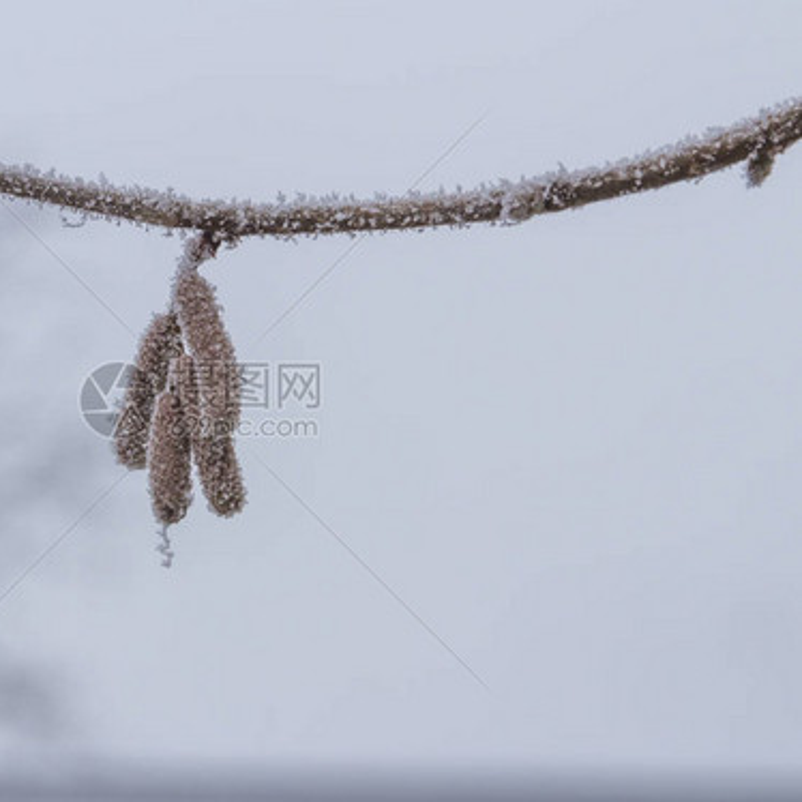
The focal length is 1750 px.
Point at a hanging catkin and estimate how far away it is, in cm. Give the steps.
Pixel: (211, 380)
Edge pixels: (194, 239), (228, 515)
Span in the image = √((228 − 194)² + (515 − 239)²) = 278 px
Real span ≈ 3.5 cm
Depth = focal length × real span ÷ span in the image = 1750 × 3.5 ÷ 278 = 22.0 cm
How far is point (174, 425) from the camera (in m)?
0.225
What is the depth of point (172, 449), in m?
0.224
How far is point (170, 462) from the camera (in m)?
0.223
